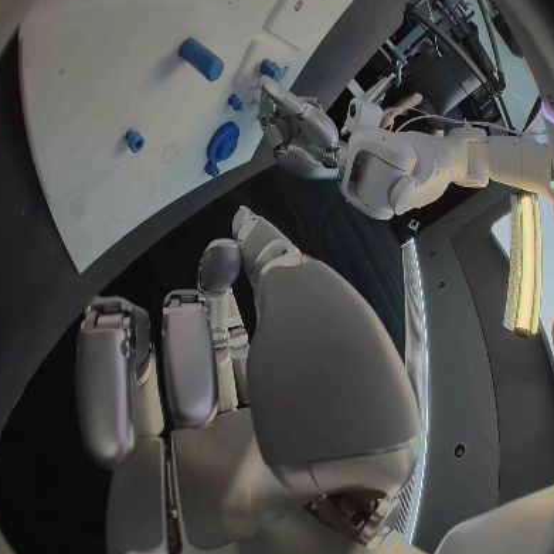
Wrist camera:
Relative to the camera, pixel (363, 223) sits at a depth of 178.0 cm.
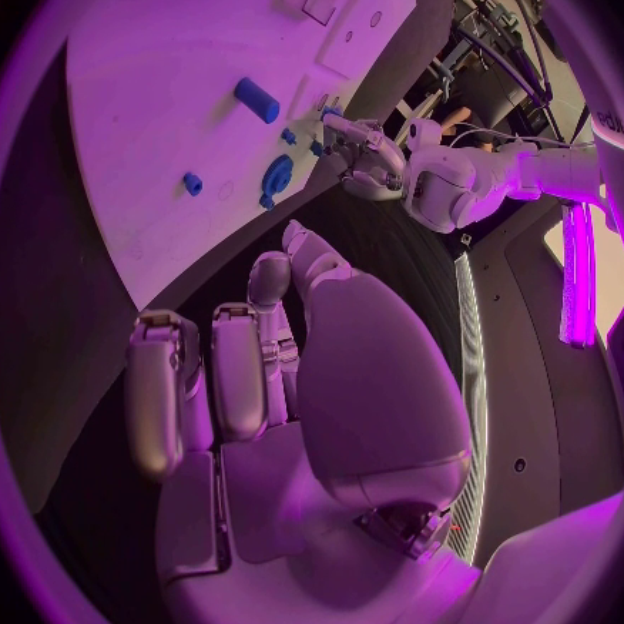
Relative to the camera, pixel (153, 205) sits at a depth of 11.3 cm.
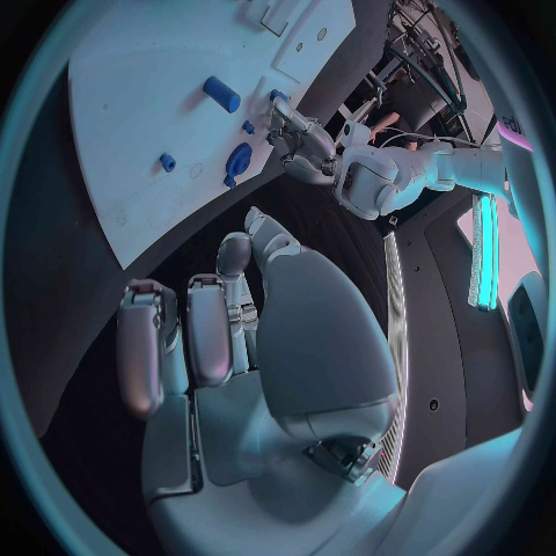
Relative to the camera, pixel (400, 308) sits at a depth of 145.0 cm.
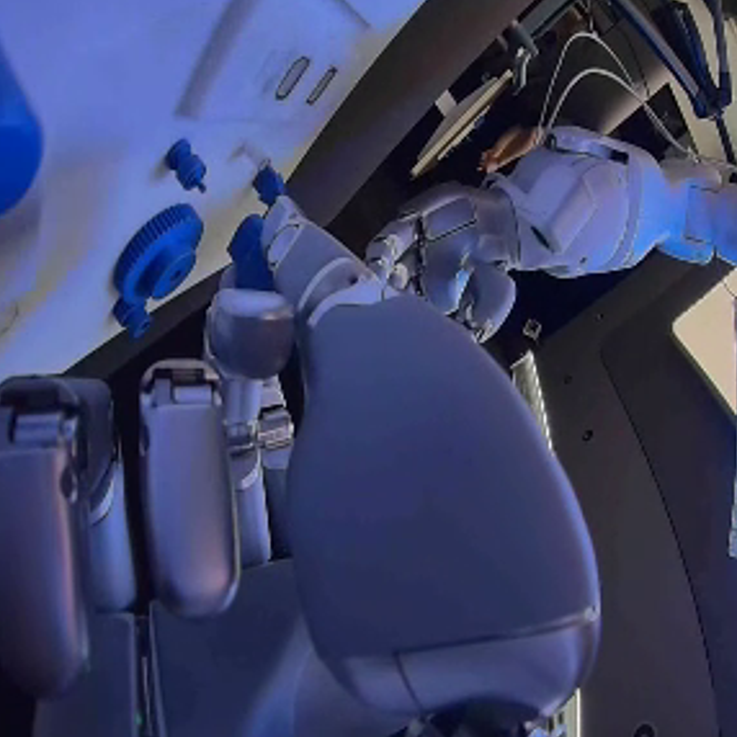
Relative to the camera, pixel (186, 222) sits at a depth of 17.0 cm.
